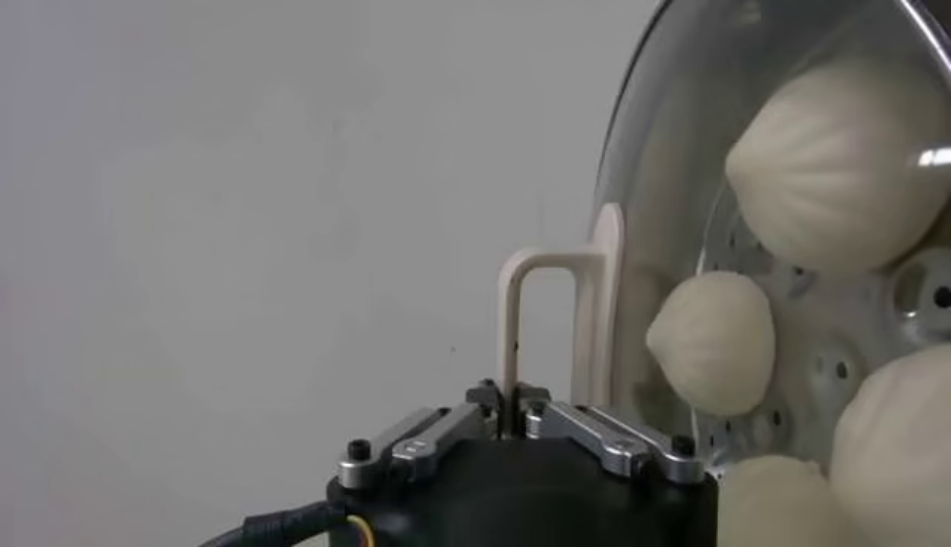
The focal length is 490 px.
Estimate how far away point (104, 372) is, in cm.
53.5
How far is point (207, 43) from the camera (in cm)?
49.8
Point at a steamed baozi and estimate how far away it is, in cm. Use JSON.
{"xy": [711, 339], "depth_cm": 24.0}
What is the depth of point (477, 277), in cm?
51.4
